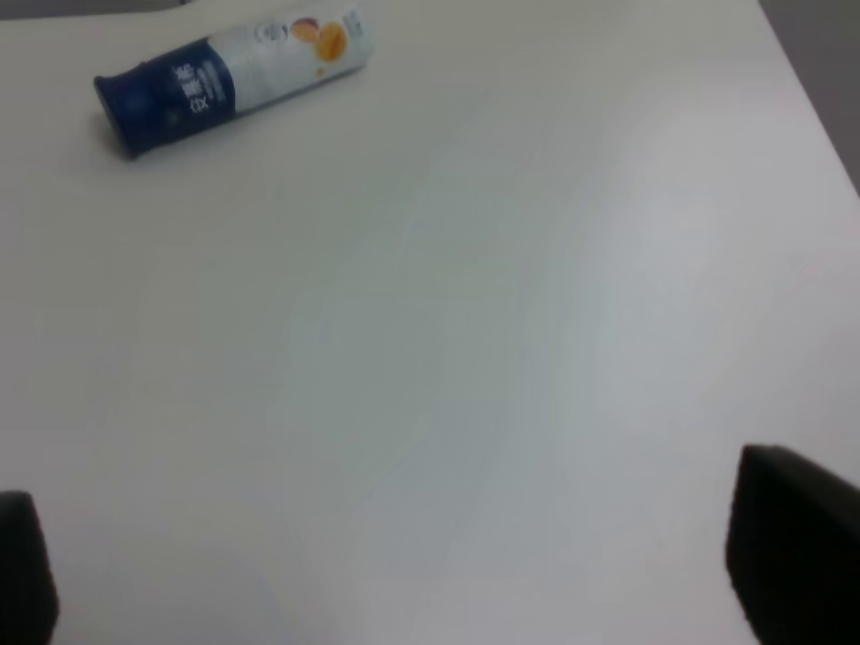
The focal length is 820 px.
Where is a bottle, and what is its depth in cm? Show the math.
Position in the image: (210, 81)
Edges: (109, 119), (365, 27)
Apparent size = √((365 - 109)² + (119 - 27)²) = 272 px
Actual size ≈ 16.8 cm
Distance = focal length × actual size / apparent size = 820 × 16.8 / 272 = 50.6 cm
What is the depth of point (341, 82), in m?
0.558
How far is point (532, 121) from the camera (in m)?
0.540
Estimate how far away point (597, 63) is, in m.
0.572
